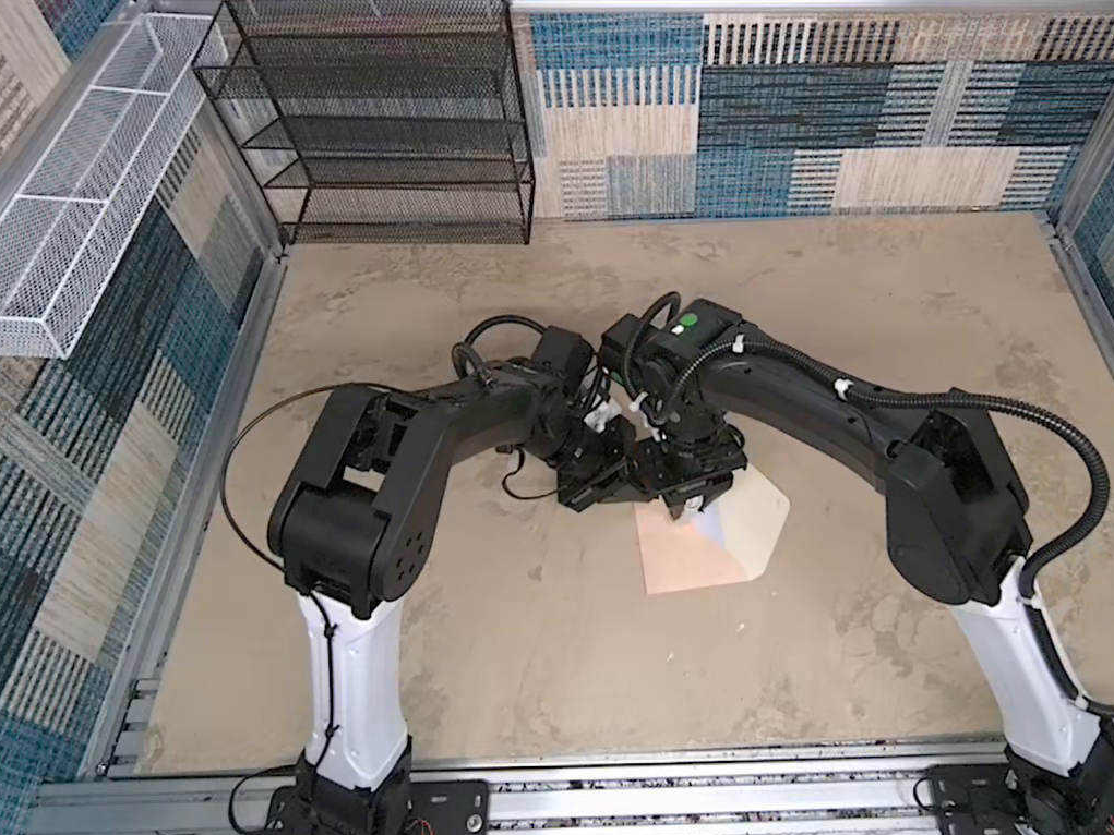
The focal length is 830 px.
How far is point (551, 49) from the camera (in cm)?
104.1
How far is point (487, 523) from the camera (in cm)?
94.3
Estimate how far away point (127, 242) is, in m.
0.757
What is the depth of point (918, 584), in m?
0.595
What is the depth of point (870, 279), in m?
1.165
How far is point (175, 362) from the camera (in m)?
1.010
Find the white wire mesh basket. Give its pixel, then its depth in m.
(124, 121), 0.874 m
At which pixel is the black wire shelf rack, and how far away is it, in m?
(359, 118), 1.114 m
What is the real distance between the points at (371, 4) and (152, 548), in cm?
67.1
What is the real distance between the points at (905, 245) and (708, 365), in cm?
65.6
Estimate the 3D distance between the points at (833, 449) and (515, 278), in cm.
65.2
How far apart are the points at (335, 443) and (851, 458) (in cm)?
36.0
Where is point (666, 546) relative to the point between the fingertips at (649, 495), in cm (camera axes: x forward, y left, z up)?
-3.2, -1.8, -4.9
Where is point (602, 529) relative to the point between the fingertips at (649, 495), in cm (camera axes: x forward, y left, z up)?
-1.3, 5.3, -3.5
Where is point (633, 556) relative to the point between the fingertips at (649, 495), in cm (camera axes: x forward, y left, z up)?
-3.4, 1.8, -6.0
